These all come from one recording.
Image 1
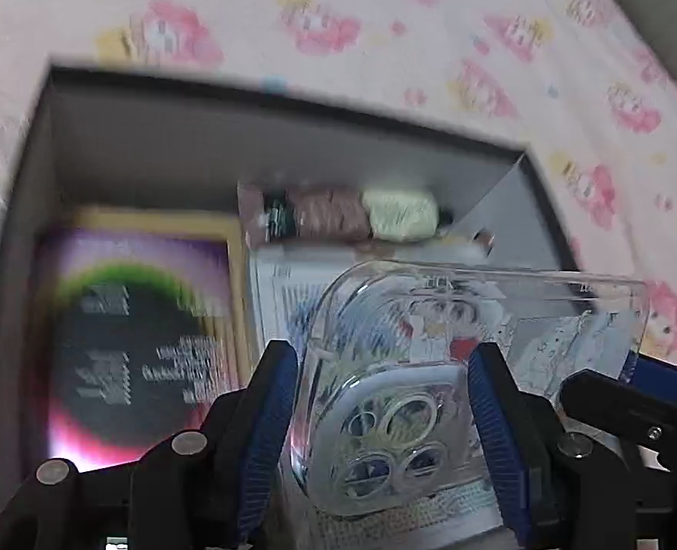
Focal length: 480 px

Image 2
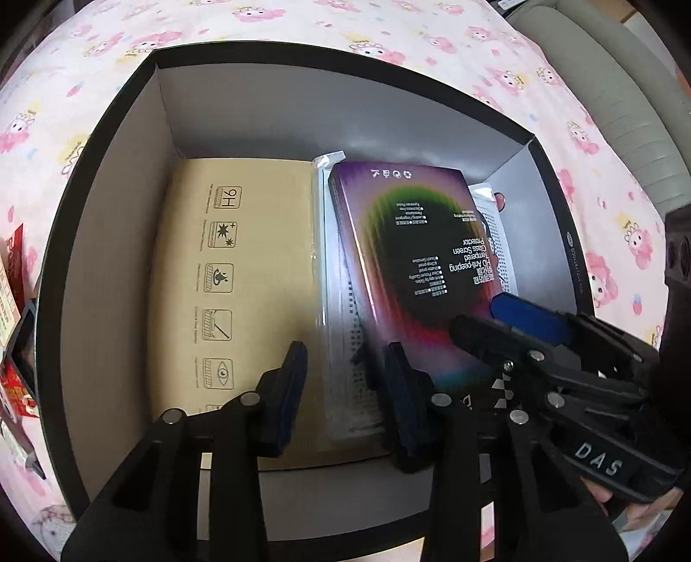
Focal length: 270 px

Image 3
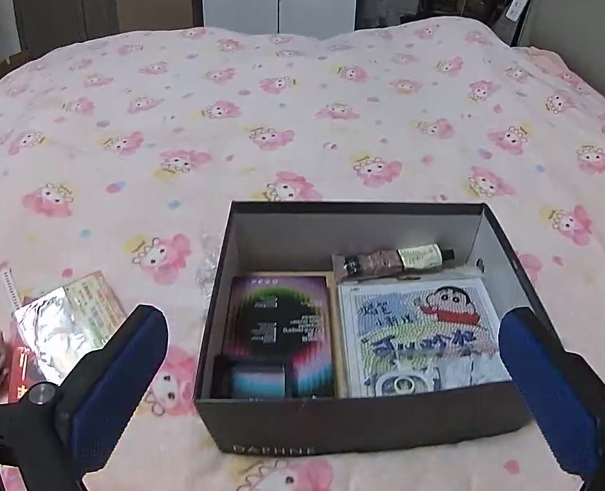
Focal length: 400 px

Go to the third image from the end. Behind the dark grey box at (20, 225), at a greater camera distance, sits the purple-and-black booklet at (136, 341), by 5 centimeters.
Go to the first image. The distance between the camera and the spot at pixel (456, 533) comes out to 22 centimeters.
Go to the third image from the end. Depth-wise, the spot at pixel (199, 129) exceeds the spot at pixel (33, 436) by 6 centimeters.
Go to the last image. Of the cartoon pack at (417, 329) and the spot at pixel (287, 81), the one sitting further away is the spot at pixel (287, 81).
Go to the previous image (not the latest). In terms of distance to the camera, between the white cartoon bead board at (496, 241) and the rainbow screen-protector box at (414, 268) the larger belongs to the white cartoon bead board.
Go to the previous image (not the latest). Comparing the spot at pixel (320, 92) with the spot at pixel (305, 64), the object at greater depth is the spot at pixel (320, 92).
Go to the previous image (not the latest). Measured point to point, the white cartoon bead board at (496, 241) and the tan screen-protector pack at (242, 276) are 20 centimeters apart.
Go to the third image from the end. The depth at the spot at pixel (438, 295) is 14 centimeters.
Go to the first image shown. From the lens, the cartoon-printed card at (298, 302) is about 26 centimeters away.
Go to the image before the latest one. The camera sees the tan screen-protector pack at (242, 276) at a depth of 15 centimeters.
